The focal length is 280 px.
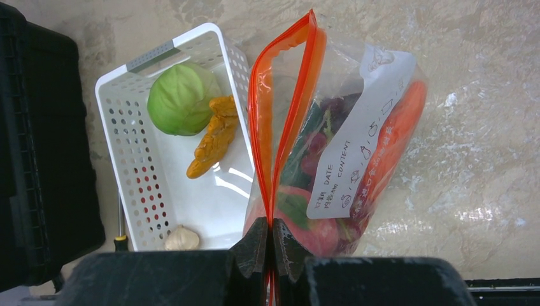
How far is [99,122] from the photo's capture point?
1.639 feet

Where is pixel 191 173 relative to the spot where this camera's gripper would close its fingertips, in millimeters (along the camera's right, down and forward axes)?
(-108, -14, 218)

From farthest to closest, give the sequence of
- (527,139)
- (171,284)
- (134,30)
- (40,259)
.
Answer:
(134,30)
(40,259)
(527,139)
(171,284)

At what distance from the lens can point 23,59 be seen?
1.326 feet

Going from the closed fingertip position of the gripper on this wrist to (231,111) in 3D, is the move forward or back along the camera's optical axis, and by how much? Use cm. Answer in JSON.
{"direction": "forward", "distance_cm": 17.5}

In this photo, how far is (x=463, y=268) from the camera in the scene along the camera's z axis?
316mm

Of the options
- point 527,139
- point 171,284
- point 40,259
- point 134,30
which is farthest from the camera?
point 134,30

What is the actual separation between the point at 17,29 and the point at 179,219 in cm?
36.9

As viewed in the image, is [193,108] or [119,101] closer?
[193,108]

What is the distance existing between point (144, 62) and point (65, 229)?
0.988ft

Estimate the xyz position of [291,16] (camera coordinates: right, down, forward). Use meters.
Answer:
(0.022, -0.184, 0.363)

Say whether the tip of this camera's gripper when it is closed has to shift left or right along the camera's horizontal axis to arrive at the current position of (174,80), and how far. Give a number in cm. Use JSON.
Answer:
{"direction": "left", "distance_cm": 11.7}

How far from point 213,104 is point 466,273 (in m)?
0.35

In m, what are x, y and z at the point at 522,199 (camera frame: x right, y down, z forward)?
(0.265, 0.045, 0.292)

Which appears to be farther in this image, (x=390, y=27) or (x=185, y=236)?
(x=185, y=236)

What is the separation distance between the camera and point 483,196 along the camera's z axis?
0.30m

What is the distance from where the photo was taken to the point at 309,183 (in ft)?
0.52

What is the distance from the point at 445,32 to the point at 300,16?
0.561ft

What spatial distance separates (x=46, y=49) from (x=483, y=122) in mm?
635

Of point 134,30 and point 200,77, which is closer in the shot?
point 200,77

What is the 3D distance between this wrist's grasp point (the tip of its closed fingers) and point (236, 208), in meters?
0.27

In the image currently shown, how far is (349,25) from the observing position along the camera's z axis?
13.35 inches

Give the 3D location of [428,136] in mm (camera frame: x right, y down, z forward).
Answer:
(178, -24, 318)

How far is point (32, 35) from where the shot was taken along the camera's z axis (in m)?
0.43

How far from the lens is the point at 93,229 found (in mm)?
491

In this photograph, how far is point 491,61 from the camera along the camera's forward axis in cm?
29.2

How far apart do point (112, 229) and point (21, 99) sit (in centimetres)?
25.2
